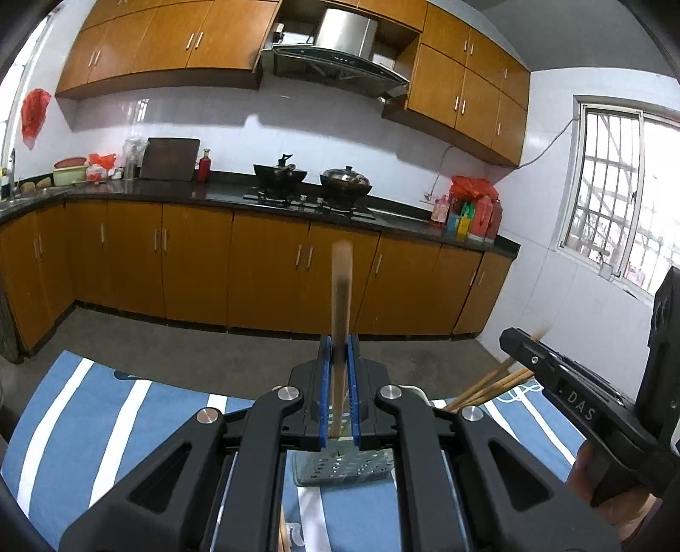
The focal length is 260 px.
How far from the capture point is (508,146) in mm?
1553

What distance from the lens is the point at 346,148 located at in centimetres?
168.6

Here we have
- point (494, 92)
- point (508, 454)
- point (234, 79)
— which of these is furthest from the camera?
point (494, 92)

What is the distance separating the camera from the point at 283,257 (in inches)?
51.71

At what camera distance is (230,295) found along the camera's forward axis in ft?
4.363

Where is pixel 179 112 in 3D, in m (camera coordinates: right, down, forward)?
(-1.092, -1.121, 1.292)

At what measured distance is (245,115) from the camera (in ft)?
4.709

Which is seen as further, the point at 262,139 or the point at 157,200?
the point at 262,139

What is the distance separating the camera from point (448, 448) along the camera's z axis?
6.3cm

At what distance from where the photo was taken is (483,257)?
5.348ft

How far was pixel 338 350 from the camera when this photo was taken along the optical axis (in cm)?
11.4

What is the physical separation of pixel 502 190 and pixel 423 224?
87.2 centimetres

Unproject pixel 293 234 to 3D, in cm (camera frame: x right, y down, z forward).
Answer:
(-22.8, -20.5, 127.8)

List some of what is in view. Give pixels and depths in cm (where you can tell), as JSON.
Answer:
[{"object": "striped table", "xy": [106, 408]}, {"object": "wooden chopstick", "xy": [341, 293]}, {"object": "perforated metal holder", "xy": [340, 469], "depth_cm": 24.2}]

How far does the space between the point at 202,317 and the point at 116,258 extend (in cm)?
62.7

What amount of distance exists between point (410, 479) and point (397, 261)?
4.857 ft

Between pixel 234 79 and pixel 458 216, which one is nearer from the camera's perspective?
pixel 234 79

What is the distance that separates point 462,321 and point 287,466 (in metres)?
1.854
